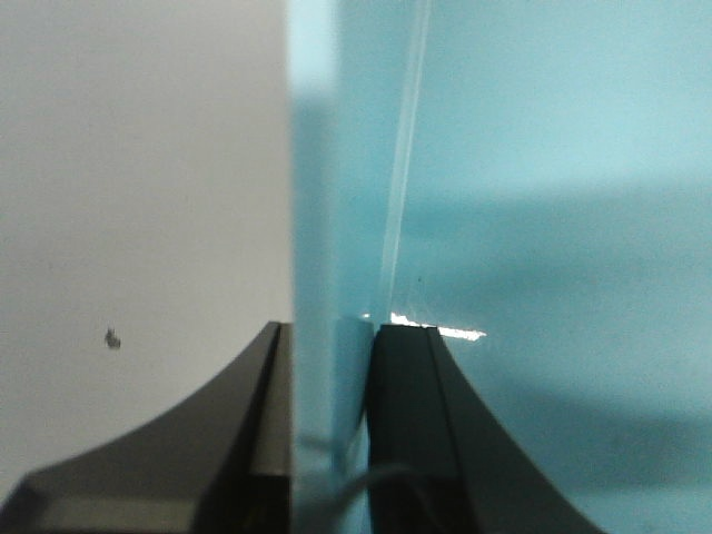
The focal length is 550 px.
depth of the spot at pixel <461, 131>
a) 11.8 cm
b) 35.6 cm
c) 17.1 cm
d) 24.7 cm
c

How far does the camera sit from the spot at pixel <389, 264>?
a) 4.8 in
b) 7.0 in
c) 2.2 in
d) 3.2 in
b

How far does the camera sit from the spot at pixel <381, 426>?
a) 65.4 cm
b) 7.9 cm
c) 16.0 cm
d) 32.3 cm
b

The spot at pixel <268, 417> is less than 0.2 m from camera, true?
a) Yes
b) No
a

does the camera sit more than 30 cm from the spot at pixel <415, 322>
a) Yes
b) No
b

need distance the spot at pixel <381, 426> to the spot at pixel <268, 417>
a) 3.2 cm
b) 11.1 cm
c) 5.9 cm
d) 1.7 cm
d

